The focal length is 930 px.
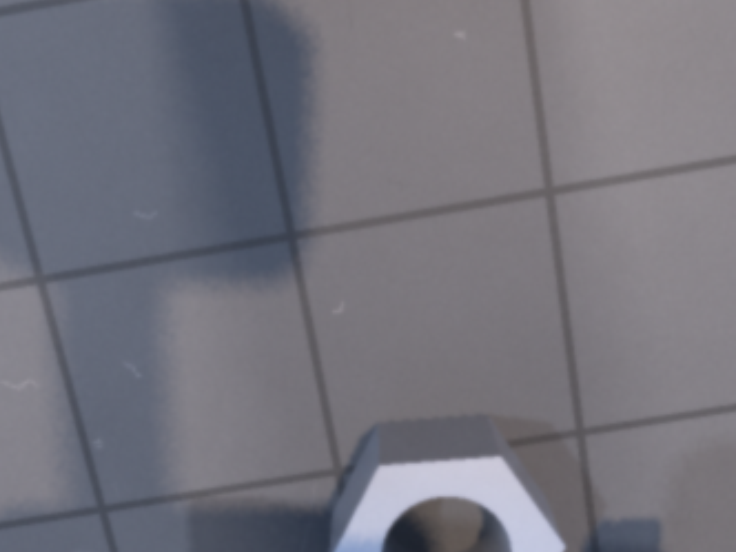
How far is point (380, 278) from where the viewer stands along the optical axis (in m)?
0.151

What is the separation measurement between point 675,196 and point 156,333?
8.7 centimetres

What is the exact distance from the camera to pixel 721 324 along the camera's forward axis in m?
0.153

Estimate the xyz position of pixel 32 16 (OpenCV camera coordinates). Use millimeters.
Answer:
(-51, -40, 141)

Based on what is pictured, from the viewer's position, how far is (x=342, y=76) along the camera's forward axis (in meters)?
0.143

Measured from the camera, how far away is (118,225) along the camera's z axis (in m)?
0.149

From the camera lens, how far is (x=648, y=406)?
15.6cm

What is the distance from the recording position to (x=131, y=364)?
0.155 metres

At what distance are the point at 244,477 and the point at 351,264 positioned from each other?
4.2cm

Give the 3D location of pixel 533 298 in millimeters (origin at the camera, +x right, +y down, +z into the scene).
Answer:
(27, 4, 152)

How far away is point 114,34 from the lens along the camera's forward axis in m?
0.142

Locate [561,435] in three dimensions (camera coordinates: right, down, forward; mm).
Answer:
(33, 27, 157)

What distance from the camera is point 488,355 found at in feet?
0.506

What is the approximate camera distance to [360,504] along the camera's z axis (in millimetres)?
142
